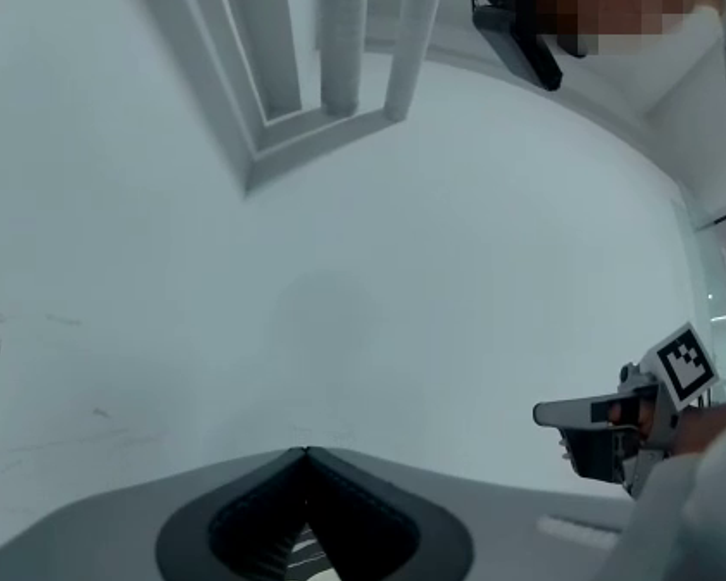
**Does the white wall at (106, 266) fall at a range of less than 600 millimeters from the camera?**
Yes.

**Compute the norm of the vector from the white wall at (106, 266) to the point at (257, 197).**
612 millimeters or so.

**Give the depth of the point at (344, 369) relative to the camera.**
Looks like 699 millimeters.

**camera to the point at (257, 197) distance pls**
It's roughly 819 millimeters from the lens.

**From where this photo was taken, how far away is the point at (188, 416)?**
Depth: 510 millimeters.

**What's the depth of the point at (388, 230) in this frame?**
Roughly 831 millimeters.

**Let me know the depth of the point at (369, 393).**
Around 688 millimeters.

